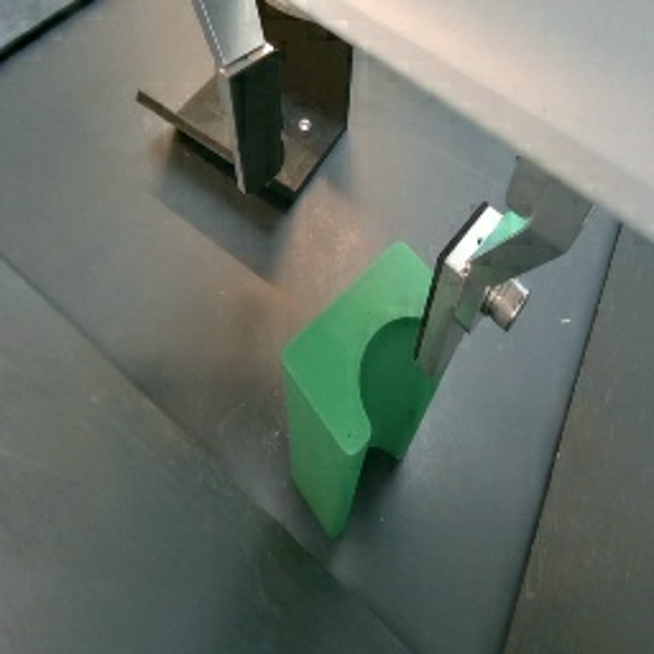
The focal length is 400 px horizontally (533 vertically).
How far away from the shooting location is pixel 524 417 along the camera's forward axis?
0.760 feet

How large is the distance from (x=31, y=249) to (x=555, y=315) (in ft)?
1.172

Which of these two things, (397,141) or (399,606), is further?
(397,141)

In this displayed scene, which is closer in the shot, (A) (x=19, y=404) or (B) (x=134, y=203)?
(A) (x=19, y=404)

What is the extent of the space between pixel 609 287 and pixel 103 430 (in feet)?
1.000

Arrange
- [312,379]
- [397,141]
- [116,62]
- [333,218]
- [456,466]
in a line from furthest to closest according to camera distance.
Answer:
[116,62] > [397,141] > [333,218] > [456,466] > [312,379]

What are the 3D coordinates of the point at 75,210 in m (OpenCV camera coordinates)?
(-0.178, -0.064, 0.289)

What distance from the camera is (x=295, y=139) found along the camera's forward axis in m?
0.312

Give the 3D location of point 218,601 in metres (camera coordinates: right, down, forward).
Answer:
(-0.039, 0.079, 0.152)

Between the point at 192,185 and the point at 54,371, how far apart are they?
14.4 cm

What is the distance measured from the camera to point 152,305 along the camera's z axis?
25.7 cm

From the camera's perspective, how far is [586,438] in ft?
0.685

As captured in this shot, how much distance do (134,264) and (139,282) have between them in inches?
0.50

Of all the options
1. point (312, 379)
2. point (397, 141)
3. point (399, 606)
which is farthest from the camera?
point (397, 141)

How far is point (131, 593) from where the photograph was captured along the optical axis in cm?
14.0

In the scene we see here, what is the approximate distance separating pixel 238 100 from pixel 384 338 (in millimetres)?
87

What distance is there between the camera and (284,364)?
0.428 ft

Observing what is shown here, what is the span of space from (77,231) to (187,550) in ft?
0.675

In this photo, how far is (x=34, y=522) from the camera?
0.142 m

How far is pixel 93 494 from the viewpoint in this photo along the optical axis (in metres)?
0.161

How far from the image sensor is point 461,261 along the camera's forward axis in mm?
111

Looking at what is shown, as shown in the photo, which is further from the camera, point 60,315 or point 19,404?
point 60,315

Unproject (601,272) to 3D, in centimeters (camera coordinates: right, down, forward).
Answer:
(19.7, -2.9, 27.6)
